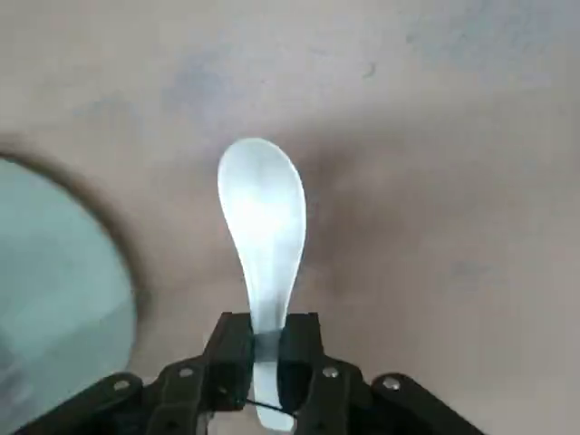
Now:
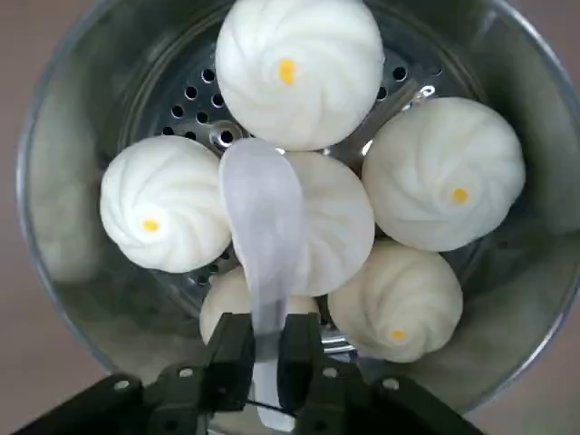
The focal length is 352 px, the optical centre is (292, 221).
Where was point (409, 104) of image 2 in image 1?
out of view
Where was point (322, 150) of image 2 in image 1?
out of view
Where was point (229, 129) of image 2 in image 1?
out of view
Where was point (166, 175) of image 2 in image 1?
out of view
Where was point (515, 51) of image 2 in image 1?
out of view
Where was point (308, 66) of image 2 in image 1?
out of view
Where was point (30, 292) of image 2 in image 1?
out of view
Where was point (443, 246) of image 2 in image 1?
out of view
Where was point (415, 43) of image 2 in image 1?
out of view
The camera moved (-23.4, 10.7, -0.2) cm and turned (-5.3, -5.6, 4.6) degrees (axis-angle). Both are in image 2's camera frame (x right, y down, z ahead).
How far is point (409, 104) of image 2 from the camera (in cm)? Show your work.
In image 1: out of view, so can't triangulate
Depth ≈ 19.1 cm
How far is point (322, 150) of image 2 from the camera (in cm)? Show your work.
In image 1: out of view, so can't triangulate
Depth ≈ 19.3 cm
